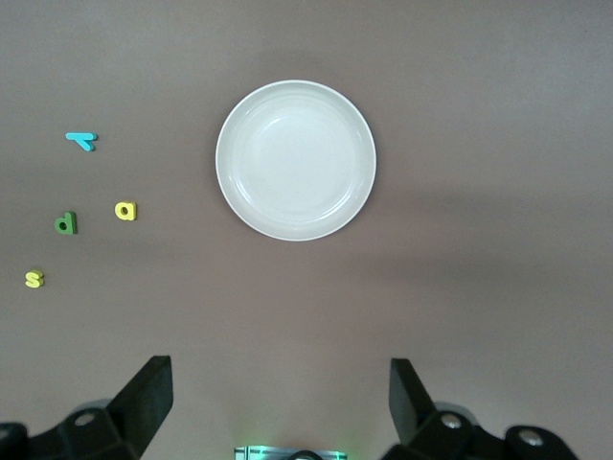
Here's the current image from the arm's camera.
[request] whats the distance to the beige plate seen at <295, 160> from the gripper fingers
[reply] It measures 347 mm.
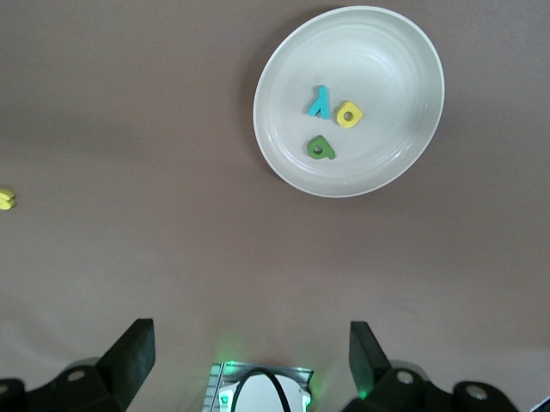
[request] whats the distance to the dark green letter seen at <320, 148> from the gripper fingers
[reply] It measures 261 mm.
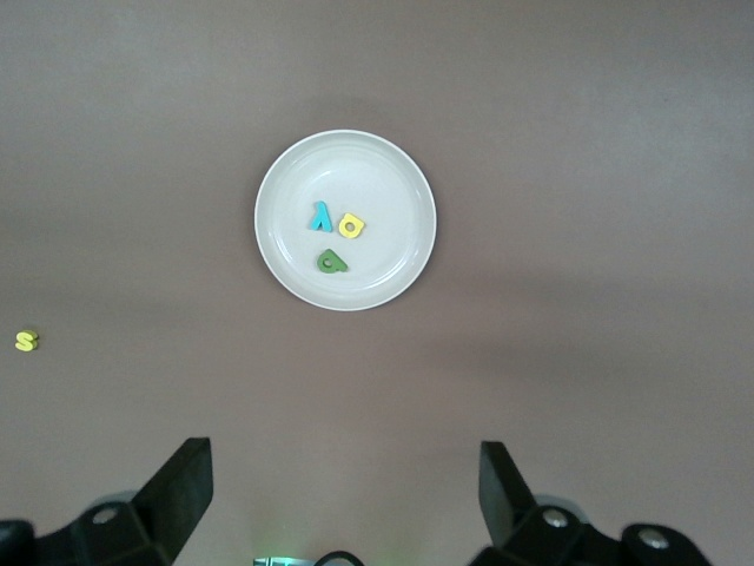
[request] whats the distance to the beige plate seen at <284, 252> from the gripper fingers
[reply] It measures 383 mm.
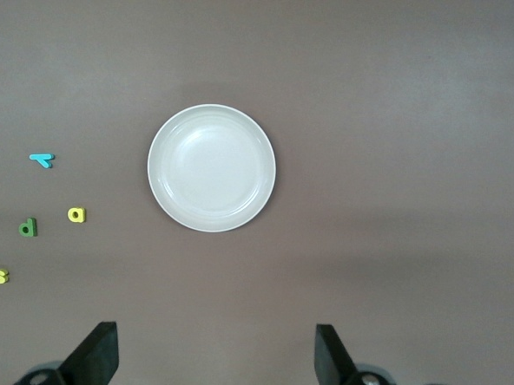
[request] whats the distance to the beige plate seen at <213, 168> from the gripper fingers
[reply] It measures 399 mm.
